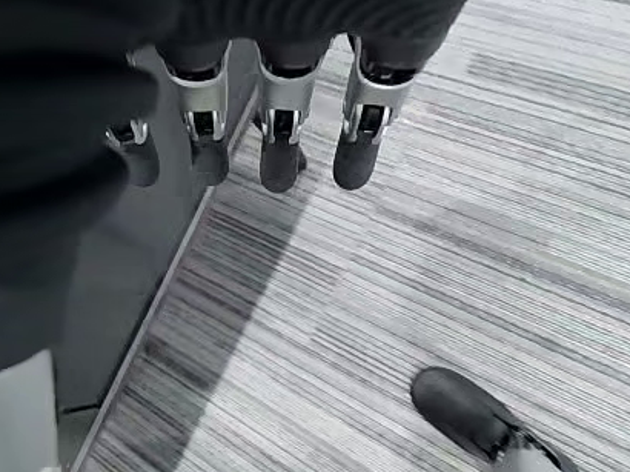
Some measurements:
### How far does the spot at (414, 154) lie from the point of view of this shot?
(A) 142.0cm
(B) 66.9cm
(B) 66.9cm

### What's the 3D distance the spot at (255, 295) to the spot at (480, 366)?
(A) 29.1cm
(B) 15.7cm
(A) 29.1cm

### What depth does the camera see the spot at (480, 366) at?
(A) 58.9cm
(B) 101.8cm
(A) 58.9cm

### Is the spot at (409, 246) less than 30cm from the camera?
(A) Yes
(B) No
(B) No

### how far away is the spot at (593, 331) from the camera in this shot
(A) 57.8cm
(B) 33.3cm
(C) 19.2cm
(A) 57.8cm

